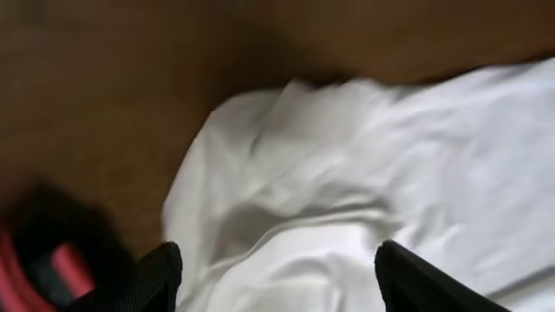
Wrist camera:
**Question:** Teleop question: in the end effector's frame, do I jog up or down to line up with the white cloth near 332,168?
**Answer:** down

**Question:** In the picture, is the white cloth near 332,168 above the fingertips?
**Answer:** yes

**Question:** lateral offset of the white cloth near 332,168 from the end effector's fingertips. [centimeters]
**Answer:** 4.8 centimeters right

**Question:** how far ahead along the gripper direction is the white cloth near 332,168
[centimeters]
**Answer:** 14.8 centimeters

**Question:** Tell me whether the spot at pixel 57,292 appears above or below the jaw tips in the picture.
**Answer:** below

